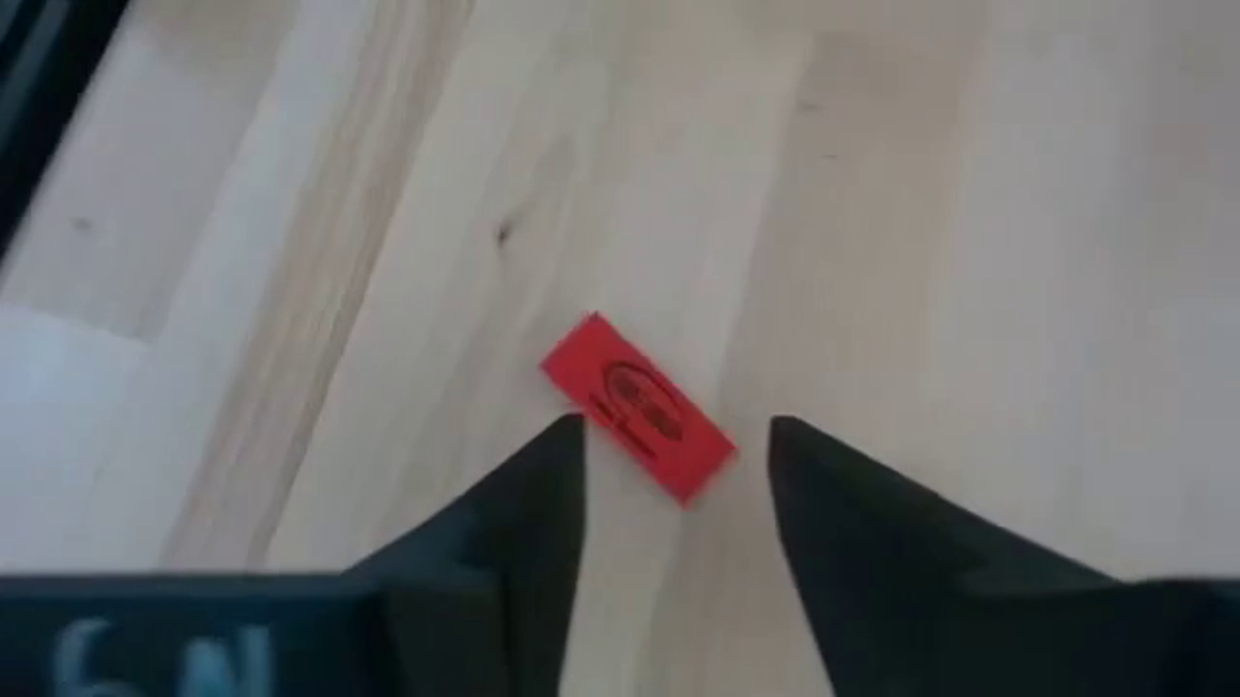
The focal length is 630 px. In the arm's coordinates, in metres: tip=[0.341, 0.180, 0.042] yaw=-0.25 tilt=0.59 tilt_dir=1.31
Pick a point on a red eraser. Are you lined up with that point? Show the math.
Red eraser: pixel (636, 409)
Where the gripper would land: (664, 463)
Offset right in the picture: about -0.006 m
Offset up in the picture: about 0.013 m
Picture right, in the arm's axes = (cos(yaw), sin(yaw)) = (cos(-0.25), sin(-0.25)) = (0.969, -0.247)
Picture up, in the arm's axes = (-sin(yaw), cos(yaw)) = (0.247, 0.969)
Move = offset right * picture right + offset up * picture up = -0.006 * (0.969, -0.247) + 0.013 * (0.247, 0.969) = (-0.003, 0.014) m
Target = tip + move = (0.341, 0.180) + (-0.003, 0.014) = (0.338, 0.194) m
Distance to move = sqrt((-0.003)^2 + 0.014^2) = 0.014 m
Lined up (within 0.02 m)? 0.014 < 0.02, so yes
